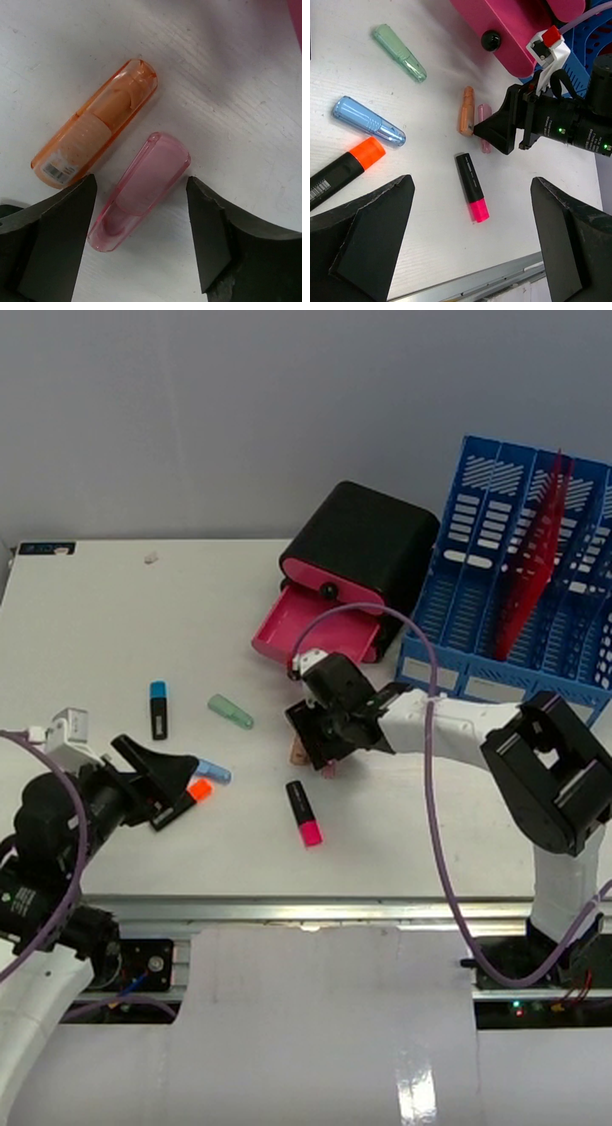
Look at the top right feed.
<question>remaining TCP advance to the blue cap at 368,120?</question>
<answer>12.1 cm</answer>
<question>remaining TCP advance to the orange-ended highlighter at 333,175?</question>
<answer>5.3 cm</answer>
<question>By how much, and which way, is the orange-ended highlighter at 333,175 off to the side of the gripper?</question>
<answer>left: 13.9 cm</answer>
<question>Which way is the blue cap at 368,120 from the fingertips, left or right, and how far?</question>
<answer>left: 12.1 cm</answer>
